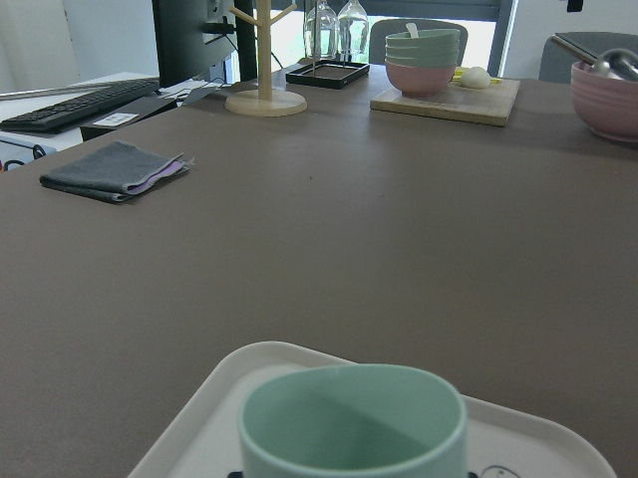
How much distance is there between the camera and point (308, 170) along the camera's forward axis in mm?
589

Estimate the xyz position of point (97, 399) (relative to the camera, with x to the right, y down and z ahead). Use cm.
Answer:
(-13.2, 9.4, 27.5)

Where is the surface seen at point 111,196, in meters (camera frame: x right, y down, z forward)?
(-0.221, -0.048, 0.492)

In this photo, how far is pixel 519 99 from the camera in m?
0.943

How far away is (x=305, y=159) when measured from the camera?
24.38 inches

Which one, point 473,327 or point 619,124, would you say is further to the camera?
point 619,124

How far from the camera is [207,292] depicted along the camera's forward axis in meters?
0.367

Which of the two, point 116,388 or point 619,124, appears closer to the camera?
point 116,388

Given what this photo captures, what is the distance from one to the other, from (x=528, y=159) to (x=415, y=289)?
0.369 m

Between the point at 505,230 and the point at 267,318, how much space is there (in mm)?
265

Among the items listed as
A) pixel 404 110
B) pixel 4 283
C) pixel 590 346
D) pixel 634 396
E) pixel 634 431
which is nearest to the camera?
pixel 634 431

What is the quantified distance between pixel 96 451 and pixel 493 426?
21.7cm

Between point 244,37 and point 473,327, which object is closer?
point 473,327

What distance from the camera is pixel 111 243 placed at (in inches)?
16.77

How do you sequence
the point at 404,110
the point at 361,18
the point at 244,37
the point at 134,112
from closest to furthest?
the point at 404,110, the point at 134,112, the point at 244,37, the point at 361,18

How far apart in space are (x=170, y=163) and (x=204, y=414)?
0.384 m

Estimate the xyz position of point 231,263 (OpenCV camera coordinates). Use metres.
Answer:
(-0.076, 0.019, 0.404)

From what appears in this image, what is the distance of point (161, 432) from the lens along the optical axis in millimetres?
257

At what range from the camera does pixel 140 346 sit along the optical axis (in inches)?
12.37

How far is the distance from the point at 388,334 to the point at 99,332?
203mm

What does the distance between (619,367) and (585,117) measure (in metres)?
0.549

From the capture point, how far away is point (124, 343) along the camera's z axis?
1.039ft

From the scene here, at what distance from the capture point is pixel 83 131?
835mm
